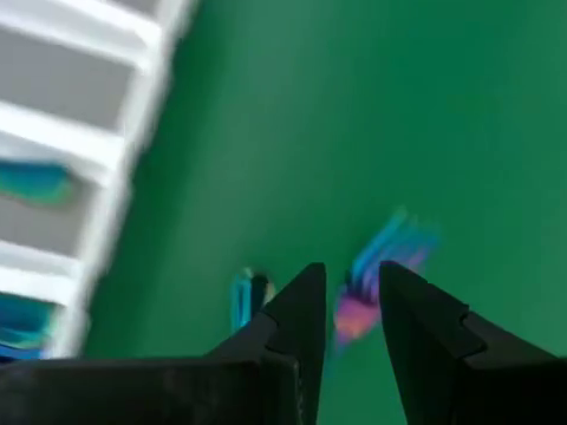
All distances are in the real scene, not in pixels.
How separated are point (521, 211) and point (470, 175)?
0.036 metres

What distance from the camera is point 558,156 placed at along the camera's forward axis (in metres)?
0.209

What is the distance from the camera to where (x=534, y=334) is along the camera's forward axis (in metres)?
0.194

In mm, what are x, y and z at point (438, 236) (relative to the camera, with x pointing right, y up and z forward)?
(83, -13, 197)

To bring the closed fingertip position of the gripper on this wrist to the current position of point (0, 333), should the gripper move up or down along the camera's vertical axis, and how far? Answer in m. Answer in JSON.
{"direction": "down", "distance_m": 0.028}

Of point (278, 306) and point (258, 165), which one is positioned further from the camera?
point (258, 165)

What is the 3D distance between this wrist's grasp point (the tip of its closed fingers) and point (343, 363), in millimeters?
94

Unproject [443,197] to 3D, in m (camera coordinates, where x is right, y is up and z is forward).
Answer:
(0.087, 0.008, 0.200)

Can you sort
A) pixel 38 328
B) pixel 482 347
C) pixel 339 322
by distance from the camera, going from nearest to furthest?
pixel 482 347
pixel 38 328
pixel 339 322

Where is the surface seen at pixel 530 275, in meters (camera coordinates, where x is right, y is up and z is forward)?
(0.136, -0.035, 0.198)

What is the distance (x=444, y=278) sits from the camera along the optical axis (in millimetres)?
194

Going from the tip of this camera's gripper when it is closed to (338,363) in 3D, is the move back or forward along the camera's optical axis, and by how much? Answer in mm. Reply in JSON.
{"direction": "forward", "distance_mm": 76}

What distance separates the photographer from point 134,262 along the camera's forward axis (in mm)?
183

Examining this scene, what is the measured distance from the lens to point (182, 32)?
0.200 m

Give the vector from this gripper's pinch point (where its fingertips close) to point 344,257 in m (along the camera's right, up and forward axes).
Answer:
(0.011, -0.003, 0.083)

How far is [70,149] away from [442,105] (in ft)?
0.608

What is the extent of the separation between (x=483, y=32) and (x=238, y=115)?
0.153 m

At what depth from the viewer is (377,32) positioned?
21.0 cm

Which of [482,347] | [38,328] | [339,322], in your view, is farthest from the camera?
[339,322]

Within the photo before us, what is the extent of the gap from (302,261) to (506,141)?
0.136m

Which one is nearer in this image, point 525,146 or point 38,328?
point 38,328

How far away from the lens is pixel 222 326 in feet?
0.599

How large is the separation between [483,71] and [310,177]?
12.2 cm

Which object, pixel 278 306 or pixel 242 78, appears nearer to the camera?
pixel 278 306

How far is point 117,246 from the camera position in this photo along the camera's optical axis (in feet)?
0.602

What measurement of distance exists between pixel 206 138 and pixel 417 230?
118 millimetres

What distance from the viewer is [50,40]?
18.6cm
